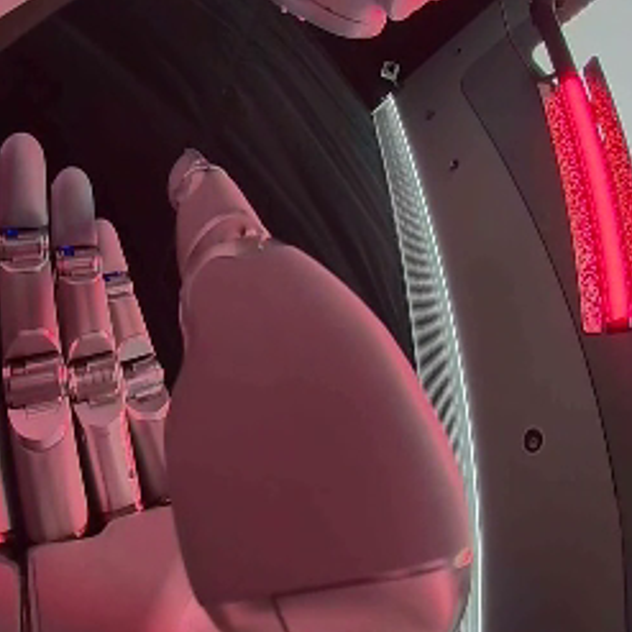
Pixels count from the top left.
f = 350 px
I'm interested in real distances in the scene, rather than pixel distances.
Distance (the point at <459, 292>, the point at <410, 195>): 76 cm
depth of the point at <489, 505>: 136 cm
the point at <410, 195> observed depth: 237 cm
closer: the point at <459, 292> or the point at <379, 67>: The point at <459, 292>
point-to-point distance the point at <418, 98>–the point at <489, 505>: 238 cm
depth to the point at <387, 154>: 271 cm
viewer distance to the point at <418, 98>: 265 cm
